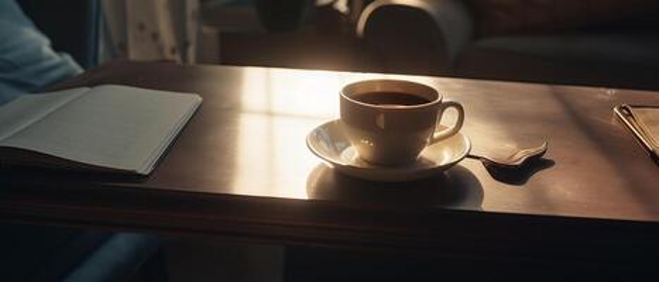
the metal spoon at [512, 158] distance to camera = 36.4 in
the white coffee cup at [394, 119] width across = 3.0 in
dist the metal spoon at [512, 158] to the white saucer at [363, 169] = 6.7 in
